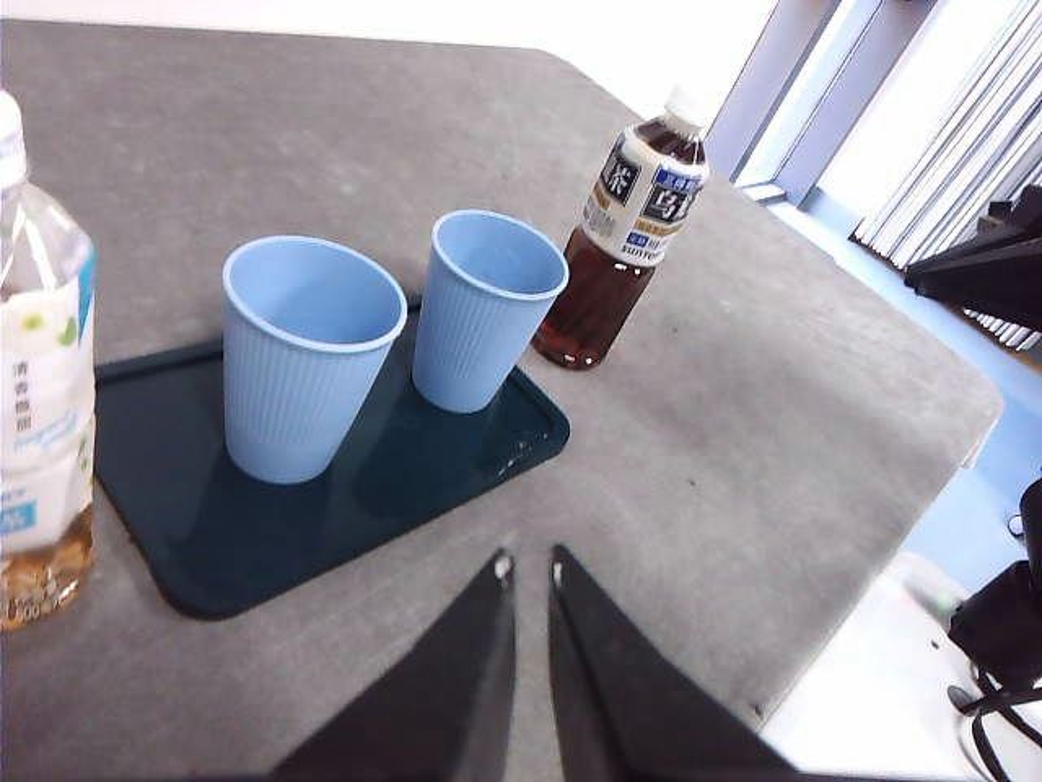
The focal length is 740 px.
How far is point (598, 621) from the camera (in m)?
0.10
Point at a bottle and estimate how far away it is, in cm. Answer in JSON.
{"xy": [648, 183], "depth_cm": 45.5}
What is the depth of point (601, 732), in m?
0.07
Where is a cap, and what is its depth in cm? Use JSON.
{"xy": [12, 142], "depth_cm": 19.4}
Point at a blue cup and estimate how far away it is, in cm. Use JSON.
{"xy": [313, 310], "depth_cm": 39.4}
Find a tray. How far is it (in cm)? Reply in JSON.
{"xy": [225, 538], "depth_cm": 36.1}
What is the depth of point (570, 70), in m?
1.11
